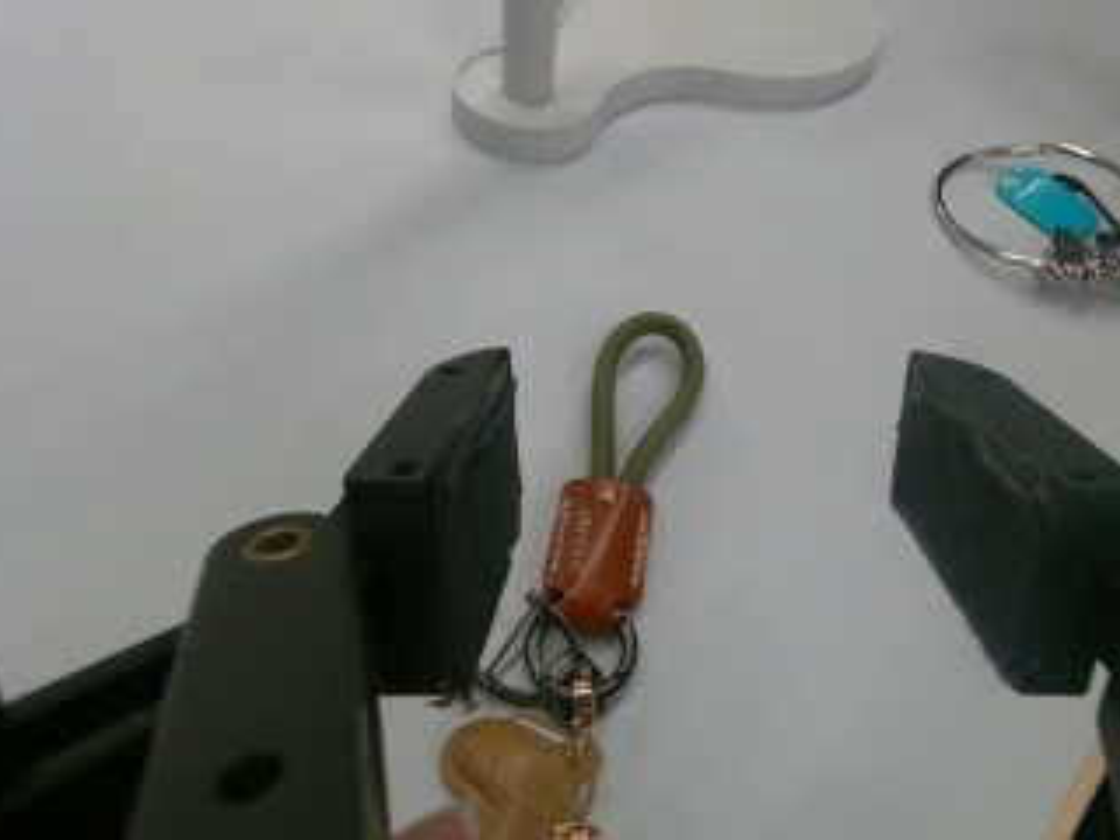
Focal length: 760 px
Q: Listing them right to left as the camera sees them, which should I name first, the teal tag at (1051, 204) or the keychain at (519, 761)?
A: the teal tag
Q: Suppose the image is rotated 180 degrees. Which of the teal tag at (1051, 204) or the keychain would end up nearer the bottom edge?
A: the teal tag
Q: In a horizontally flipped copy of this photo, which side would the keychain be on compared with the teal tag at (1051, 204), right or left?
A: right
Q: If the photo were read like a map with north at the top, which of the teal tag at (1051, 204) or the small brown tag at (603, 526) would be further north?
A: the teal tag
